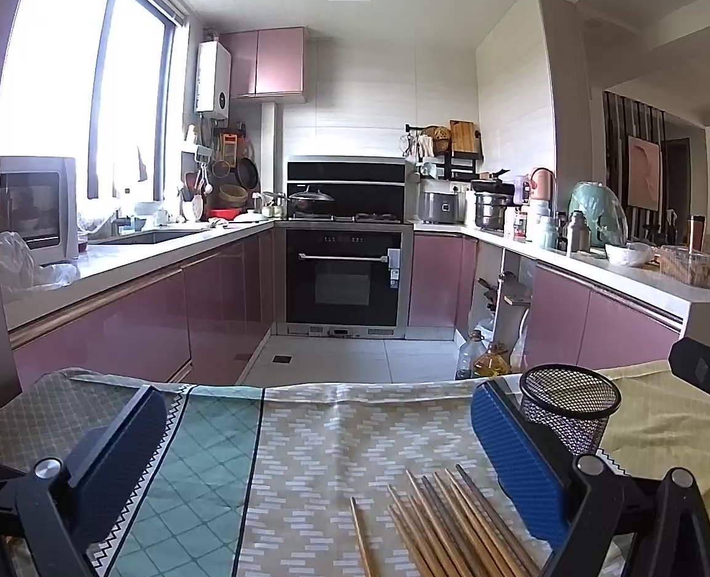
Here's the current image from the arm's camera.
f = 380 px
Operator: i need the depth for the surface at (520,481)
I need it in cm. Answer in a sentence.
Robot: The camera is 8 cm from the surface at (520,481).
Operator: i need the depth for the surface at (302,347)
I need it in cm. Answer in a sentence.
Robot: The camera is 240 cm from the surface at (302,347).
Operator: i need the depth for the surface at (388,94)
I need it in cm. Answer in a sentence.
Robot: The camera is 272 cm from the surface at (388,94).
Operator: i need the depth for the surface at (95,73)
I need it in cm. Answer in a sentence.
Robot: The camera is 126 cm from the surface at (95,73).
Operator: i need the depth for the surface at (214,203)
I need it in cm. Answer in a sentence.
Robot: The camera is 256 cm from the surface at (214,203).
